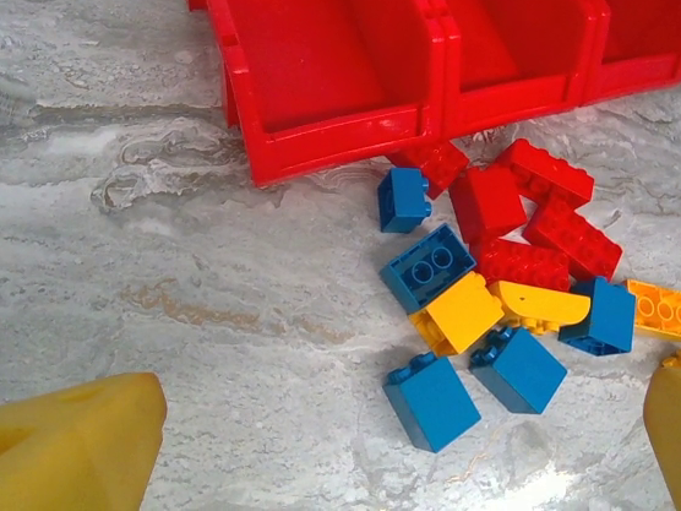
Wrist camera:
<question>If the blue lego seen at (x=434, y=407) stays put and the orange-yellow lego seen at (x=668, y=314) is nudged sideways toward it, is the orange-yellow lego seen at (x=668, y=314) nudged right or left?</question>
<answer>Left.</answer>
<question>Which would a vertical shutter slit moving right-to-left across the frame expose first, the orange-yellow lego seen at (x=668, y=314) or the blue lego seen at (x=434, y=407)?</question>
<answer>The orange-yellow lego.</answer>
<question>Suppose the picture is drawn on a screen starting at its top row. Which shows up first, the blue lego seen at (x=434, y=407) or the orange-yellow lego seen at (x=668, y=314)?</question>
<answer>The orange-yellow lego.</answer>
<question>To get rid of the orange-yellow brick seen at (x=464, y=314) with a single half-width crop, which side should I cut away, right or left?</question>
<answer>Right.</answer>
